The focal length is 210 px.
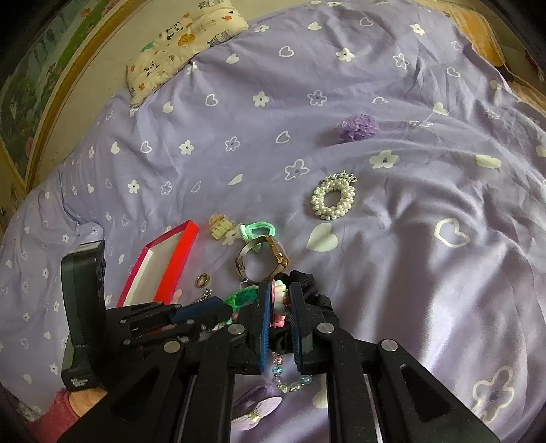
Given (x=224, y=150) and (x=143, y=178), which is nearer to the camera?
(x=224, y=150)

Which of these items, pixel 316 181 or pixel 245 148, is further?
pixel 245 148

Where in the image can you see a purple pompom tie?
[357, 127]

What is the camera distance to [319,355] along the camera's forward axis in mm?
67

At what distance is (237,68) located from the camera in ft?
1.35

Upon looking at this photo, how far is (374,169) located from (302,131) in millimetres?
228

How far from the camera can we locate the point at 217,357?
0.198 ft

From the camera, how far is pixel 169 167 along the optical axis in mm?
534

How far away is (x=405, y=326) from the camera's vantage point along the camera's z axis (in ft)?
0.37

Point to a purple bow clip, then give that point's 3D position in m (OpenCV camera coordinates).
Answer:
[254, 407], at (-0.017, 0.124, 0.111)

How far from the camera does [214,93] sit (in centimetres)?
46.1

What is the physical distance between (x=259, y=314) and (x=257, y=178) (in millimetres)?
321

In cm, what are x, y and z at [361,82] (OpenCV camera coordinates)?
(19.3, -35.0, 36.3)

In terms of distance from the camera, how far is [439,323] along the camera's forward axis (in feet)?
0.32

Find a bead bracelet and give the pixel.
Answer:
(290, 383)

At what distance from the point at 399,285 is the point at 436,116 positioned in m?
0.36

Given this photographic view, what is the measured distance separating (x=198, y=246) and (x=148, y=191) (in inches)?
14.60

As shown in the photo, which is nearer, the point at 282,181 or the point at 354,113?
the point at 282,181

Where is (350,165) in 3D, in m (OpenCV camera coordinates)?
(0.104, -0.097, 0.277)

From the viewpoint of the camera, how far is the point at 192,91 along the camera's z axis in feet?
1.50

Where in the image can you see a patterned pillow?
(180, 44)
